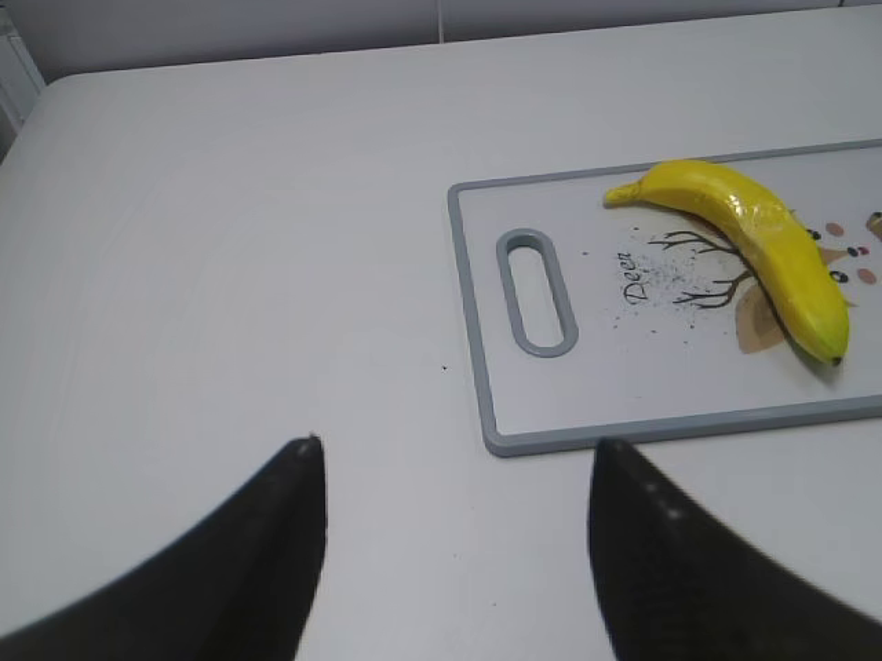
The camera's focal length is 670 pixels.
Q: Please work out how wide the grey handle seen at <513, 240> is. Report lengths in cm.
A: 4.1cm
